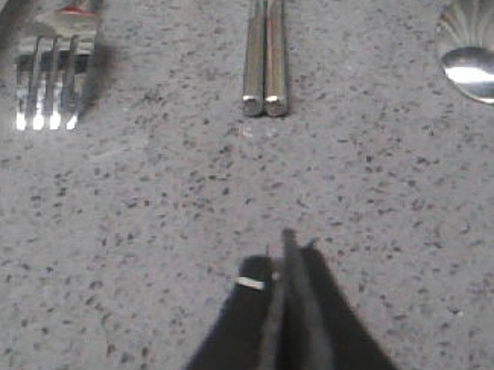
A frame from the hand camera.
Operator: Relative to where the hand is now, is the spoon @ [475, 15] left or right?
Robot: right
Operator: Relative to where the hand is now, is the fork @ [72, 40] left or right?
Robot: left
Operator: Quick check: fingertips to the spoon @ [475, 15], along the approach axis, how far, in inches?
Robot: 7.0in
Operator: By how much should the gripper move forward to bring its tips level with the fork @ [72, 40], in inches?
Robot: 5.4in
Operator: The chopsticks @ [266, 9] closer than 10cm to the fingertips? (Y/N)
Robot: N
